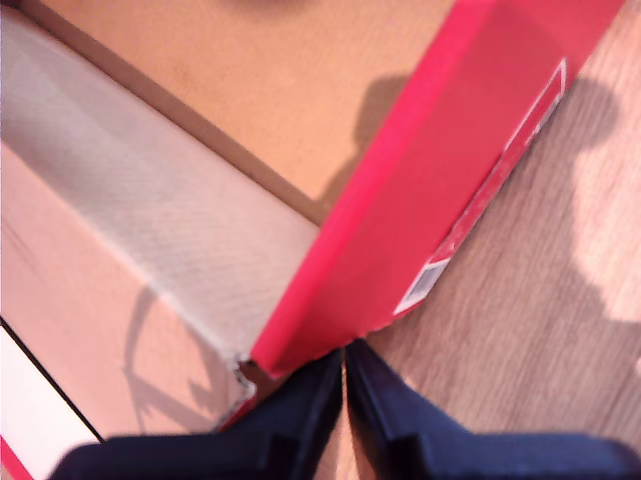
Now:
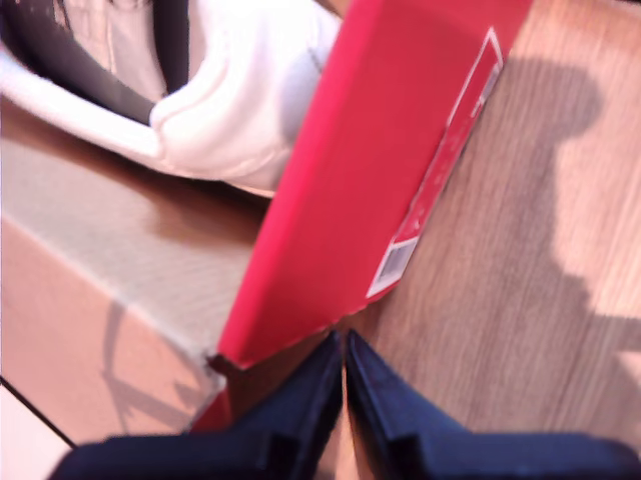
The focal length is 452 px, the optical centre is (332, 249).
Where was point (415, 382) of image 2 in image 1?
[452, 386]
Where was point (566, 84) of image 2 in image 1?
out of view
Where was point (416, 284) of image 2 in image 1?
[464, 286]
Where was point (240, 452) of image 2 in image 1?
on the gripper
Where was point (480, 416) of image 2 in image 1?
[518, 426]
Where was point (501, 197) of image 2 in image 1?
[564, 205]
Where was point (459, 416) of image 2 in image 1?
[496, 424]
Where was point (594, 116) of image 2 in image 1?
out of view
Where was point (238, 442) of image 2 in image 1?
on the gripper
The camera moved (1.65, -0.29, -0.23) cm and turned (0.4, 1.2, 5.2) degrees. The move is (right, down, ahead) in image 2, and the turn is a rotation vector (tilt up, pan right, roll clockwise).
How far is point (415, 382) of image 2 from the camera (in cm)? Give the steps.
Same point in image 1: (452, 386)
Lens distortion: small
With the camera's turn undone = (452, 386) rotated by (-0.4, -1.2, -5.2) degrees = (454, 378)
Shift in x = 454 − 415 = 39 px
Pixels from centre = 454 − 332 = 122 px
Depth = (focal length × move right − pixels from centre × move ahead) ÷ shift = (452 × 1.65 − 122 × (-0.23)) ÷ 39 = (745.8 − (-28.06)) ÷ 39 = 773.86 ÷ 39 = 19.8 cm
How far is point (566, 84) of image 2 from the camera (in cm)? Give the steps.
Same point in image 1: out of view, so can't triangulate
Depth by eye ≈ 16.5 cm
